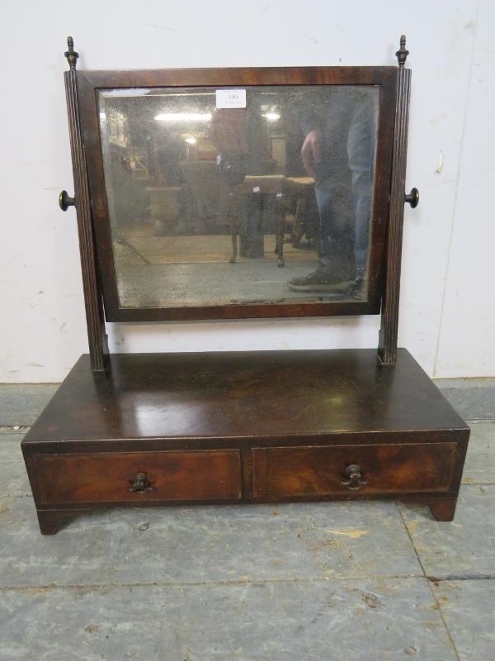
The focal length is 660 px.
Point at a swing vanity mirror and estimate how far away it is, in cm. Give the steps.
Location: (241, 255)
Endpoints: (237, 69), (245, 499)
Span in the image = sqrt((245 - 237)**2 + (499 - 69)**2) = 430 px
Real span ~ 53.2 cm
Depth = focal length * real span / span in the image = 660 * 53.2 / 430 = 81.7 cm
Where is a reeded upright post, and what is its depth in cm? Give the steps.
Location: (86, 222)
Endpoints: (68, 39), (98, 371)
Span in the image = sqrt((98 - 68)**2 + (371 - 39)**2) = 333 px
Real span ~ 42.0 cm
Depth = focal length * real span / span in the image = 660 * 42.0 / 333 = 83.2 cm
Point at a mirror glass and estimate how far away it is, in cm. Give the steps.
Location: (239, 192)
Endpoints: (108, 197), (373, 189)
Span in the image = sqrt((373 - 108)**2 + (197 - 189)**2) = 265 px
Real span ~ 33.6 cm
Depth = focal length * real span / span in the image = 660 * 33.6 / 265 = 83.7 cm
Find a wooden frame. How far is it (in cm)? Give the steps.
Location: (241, 78)
Endpoints: (77, 202), (402, 189)
Span in the image = sqrt((402 - 77)**2 + (202 - 189)**2) = 325 px
Real span ~ 40.6 cm
Depth = focal length * real span / span in the image = 660 * 40.6 / 325 = 82.4 cm
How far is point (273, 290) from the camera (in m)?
0.882
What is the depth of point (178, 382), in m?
0.848
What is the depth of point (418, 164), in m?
0.862
